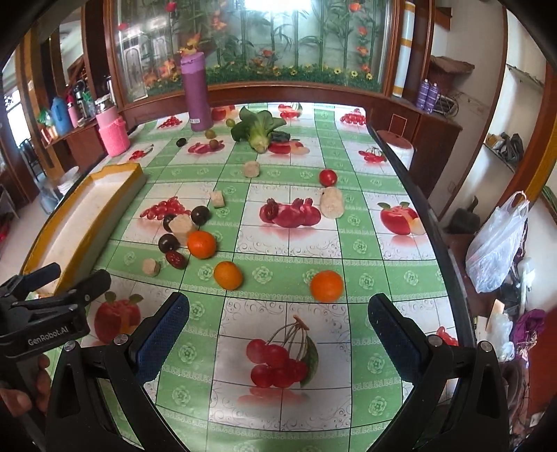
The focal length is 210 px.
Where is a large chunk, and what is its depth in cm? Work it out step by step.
Location: (331, 198)
Edges: (332, 186), (332, 218)
Size in the image = 218 - 186 = 32 px
Physical size ≈ 4.5 cm
Distance from the camera = focal length * physical size / size in the image = 210 * 4.5 / 32 = 29.5 cm
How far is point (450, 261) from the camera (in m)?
0.241
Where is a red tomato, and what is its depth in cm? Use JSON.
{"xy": [327, 176], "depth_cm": 33.2}
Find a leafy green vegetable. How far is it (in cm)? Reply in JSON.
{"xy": [254, 127], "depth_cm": 41.2}
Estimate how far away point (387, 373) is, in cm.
16.3
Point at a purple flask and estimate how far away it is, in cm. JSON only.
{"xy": [194, 80], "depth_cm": 40.3}
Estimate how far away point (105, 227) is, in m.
0.256
